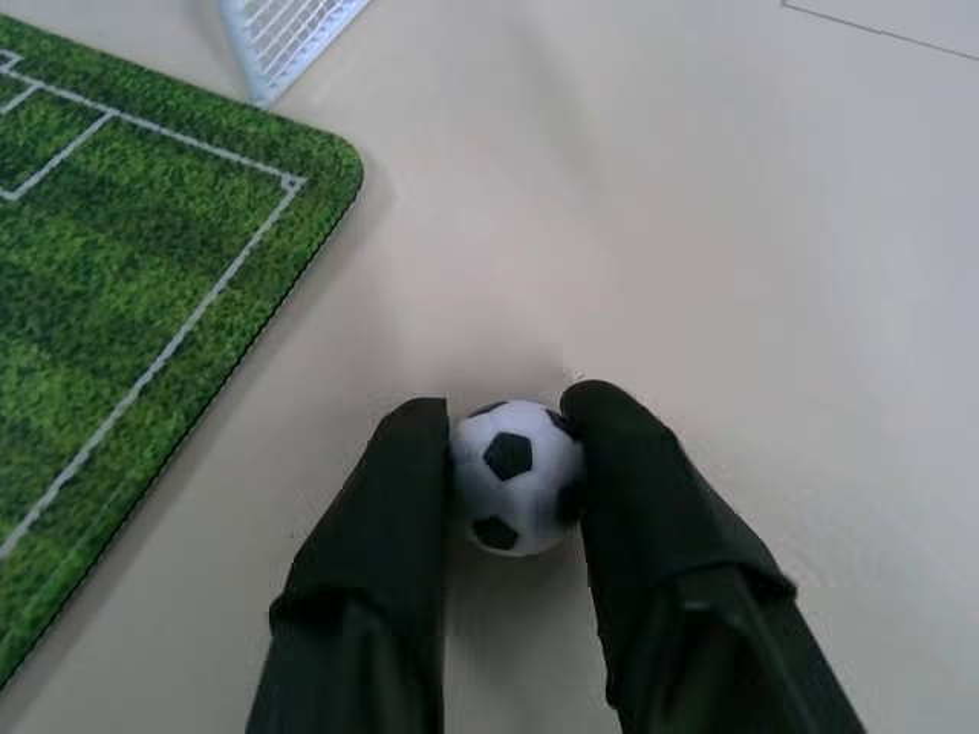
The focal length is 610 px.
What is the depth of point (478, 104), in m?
0.14
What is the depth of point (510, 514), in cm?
7.9
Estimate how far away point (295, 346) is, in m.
0.11
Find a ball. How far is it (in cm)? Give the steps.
Location: (517, 457)
Edge pixels: (511, 401), (528, 554)
Size in the image = √((528 − 511)² + (554 − 401)²) = 154 px
True size ≈ 2.1 cm
Distance = focal length × true size / size in the image = 610 × 2.1 / 154 = 8.3 cm
